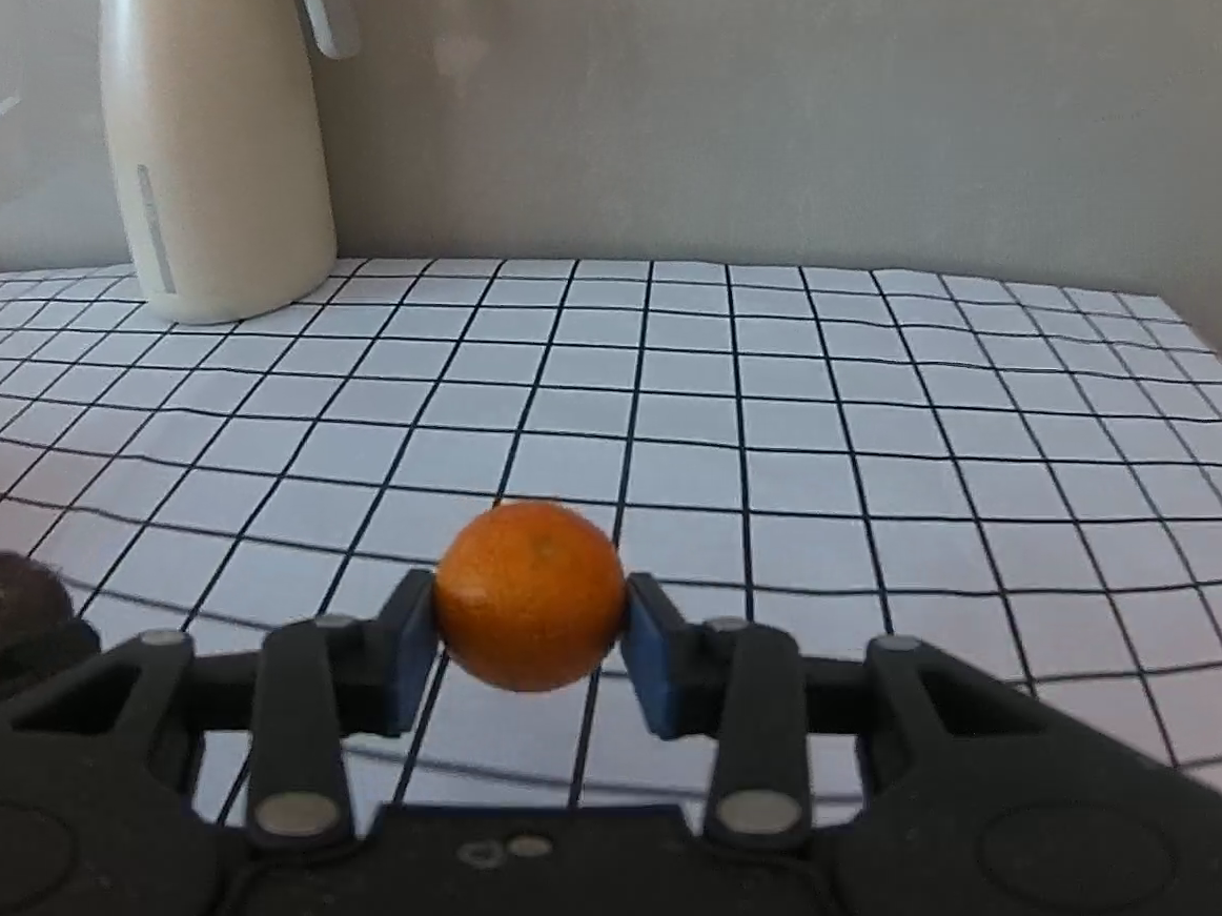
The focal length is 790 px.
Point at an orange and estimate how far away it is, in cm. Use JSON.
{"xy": [530, 589], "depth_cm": 12.4}
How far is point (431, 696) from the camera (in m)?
0.220
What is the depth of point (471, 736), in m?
0.208
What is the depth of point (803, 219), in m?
0.463
